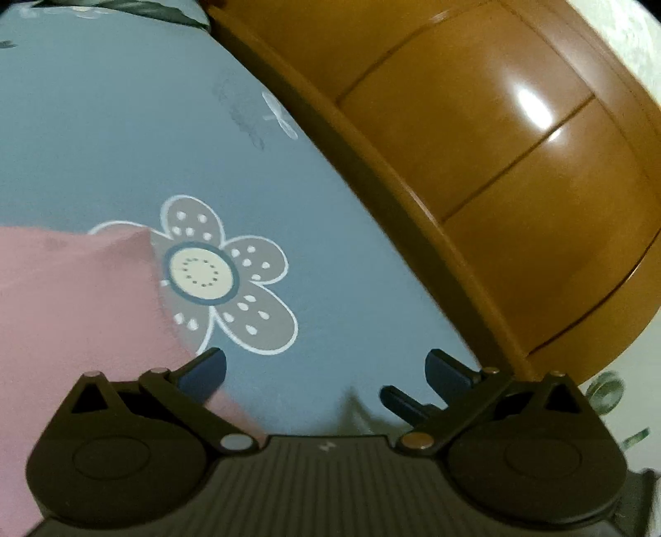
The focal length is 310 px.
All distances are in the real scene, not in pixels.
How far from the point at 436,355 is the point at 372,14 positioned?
1.862ft

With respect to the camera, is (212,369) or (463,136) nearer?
(212,369)

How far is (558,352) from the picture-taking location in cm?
40.1

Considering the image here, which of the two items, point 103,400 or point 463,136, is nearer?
point 103,400

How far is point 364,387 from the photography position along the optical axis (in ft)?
0.721

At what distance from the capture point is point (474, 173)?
1.319 feet

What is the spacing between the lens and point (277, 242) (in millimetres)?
249

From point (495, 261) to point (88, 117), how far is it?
0.526 metres

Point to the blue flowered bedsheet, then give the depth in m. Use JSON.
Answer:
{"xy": [124, 124], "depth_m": 0.194}

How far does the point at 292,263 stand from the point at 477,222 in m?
0.312

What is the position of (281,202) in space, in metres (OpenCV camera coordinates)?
(-0.043, -0.071, 0.287)

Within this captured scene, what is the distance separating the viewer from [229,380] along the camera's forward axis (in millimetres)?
153

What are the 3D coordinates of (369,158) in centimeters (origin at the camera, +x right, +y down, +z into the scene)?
(6.5, -18.0, 44.2)

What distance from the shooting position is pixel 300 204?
30.8 centimetres

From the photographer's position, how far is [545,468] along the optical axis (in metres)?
0.039

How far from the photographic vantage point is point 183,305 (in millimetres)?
158

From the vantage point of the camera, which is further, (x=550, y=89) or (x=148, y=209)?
(x=550, y=89)

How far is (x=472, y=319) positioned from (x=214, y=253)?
392mm
